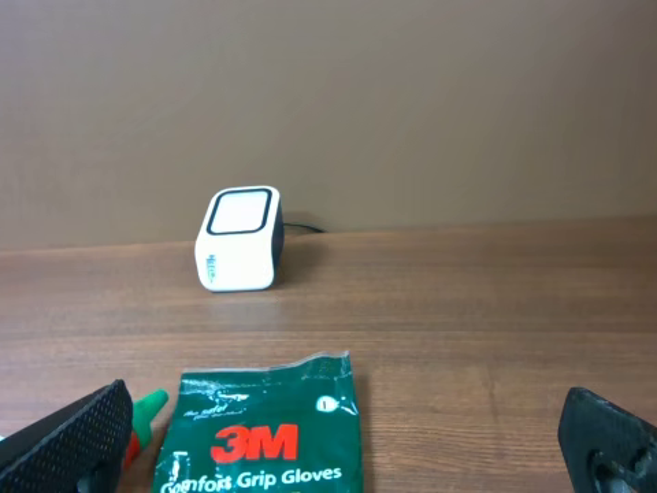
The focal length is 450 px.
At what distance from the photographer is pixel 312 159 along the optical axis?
605 mm

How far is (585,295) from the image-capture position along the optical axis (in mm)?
435

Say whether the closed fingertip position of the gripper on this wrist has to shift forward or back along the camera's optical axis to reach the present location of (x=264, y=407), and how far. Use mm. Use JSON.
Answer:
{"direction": "forward", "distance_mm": 235}

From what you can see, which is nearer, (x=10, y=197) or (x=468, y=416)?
(x=468, y=416)

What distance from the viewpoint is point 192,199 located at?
2.141ft

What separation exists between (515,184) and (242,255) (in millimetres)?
368

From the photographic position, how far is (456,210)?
0.612m

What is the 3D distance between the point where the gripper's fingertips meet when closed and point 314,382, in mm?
261

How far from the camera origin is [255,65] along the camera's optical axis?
558 millimetres

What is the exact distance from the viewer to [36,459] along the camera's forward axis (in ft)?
0.225

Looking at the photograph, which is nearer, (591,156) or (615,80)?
(615,80)

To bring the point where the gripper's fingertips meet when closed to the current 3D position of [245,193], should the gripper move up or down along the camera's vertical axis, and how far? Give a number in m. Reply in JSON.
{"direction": "up", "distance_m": 0.102}

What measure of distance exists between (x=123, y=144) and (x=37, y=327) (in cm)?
26.6

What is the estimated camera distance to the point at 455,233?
0.600m

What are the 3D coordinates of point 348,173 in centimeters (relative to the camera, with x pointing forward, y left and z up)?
(60.8, -2.8, 10.0)

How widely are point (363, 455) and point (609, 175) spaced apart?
0.495m

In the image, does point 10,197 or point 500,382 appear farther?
point 10,197

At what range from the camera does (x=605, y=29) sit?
49.2cm

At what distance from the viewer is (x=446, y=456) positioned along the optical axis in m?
0.290

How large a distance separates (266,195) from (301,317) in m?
0.179

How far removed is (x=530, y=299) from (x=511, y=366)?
0.352 ft

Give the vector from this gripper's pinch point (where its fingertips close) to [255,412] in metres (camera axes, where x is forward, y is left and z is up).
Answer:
(0.230, 0.056, -0.086)

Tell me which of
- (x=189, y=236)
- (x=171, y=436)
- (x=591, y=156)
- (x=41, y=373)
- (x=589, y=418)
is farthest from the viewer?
(x=189, y=236)

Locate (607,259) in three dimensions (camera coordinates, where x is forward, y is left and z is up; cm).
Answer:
(49.1, -31.8, -1.5)

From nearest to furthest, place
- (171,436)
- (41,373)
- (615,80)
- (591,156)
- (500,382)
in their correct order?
1. (171,436)
2. (500,382)
3. (41,373)
4. (615,80)
5. (591,156)

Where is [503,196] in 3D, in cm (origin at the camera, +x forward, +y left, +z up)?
(59.5, -23.8, 6.8)

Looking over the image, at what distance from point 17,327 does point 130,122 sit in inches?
11.45
